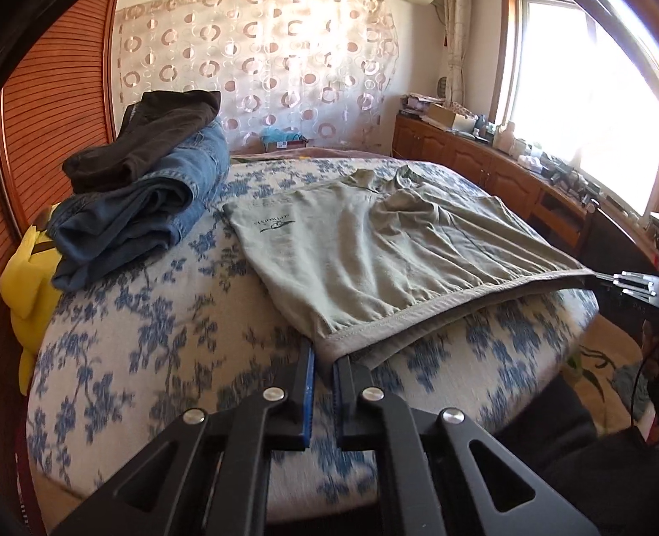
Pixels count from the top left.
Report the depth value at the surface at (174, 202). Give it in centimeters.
18.5 cm

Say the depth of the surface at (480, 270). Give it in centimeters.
22.8 cm

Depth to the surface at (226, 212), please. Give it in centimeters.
28.0 cm

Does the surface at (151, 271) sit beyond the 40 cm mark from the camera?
No

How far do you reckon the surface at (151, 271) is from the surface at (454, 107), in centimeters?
219.2 cm

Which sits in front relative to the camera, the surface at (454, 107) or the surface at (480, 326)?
The surface at (480, 326)

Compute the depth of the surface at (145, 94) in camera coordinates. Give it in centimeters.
23.1 cm

